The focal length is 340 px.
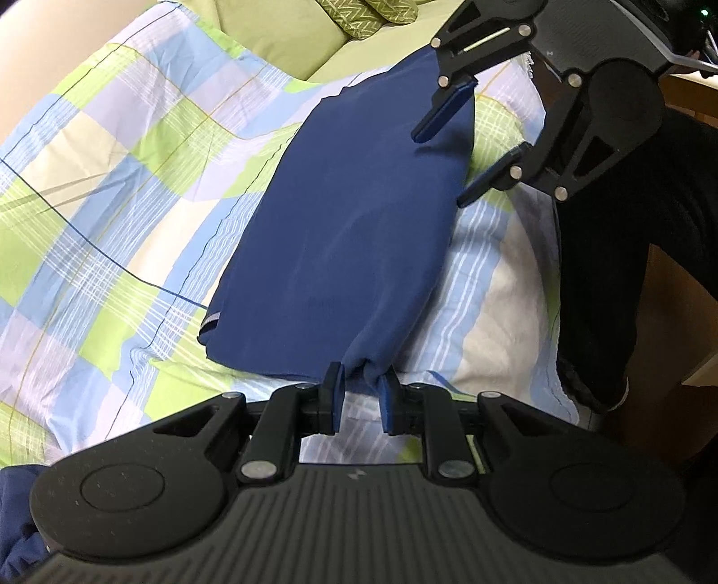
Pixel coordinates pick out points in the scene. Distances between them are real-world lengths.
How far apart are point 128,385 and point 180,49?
0.628 metres

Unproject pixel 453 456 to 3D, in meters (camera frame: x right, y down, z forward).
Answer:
(0.020, 0.035, 0.063)

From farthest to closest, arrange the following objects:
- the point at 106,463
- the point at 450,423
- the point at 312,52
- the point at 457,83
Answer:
the point at 312,52, the point at 457,83, the point at 450,423, the point at 106,463

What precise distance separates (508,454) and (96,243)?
1.990ft

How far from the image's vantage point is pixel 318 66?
78.2 centimetres

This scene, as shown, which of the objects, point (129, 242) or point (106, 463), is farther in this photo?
point (129, 242)

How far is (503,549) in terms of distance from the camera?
0.038 m

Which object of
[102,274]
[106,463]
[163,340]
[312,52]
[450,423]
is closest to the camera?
[106,463]

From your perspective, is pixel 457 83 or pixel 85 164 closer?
pixel 457 83

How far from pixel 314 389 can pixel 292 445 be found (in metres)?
0.036

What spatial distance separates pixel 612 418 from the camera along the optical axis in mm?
457

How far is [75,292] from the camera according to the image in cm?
39.6

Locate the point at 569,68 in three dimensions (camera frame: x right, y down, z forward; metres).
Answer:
(0.117, -0.126, 0.130)

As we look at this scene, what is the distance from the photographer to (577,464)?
53 millimetres

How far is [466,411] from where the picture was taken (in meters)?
0.090

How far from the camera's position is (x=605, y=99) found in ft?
0.401

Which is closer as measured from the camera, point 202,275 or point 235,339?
point 235,339

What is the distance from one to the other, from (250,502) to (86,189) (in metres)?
0.595

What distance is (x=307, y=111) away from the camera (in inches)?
19.99

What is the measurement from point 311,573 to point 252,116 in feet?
2.380

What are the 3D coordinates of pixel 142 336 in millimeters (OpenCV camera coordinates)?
(-283, 57, 364)

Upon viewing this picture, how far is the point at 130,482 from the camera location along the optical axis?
4.7 cm

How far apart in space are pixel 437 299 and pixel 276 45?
32.25 inches
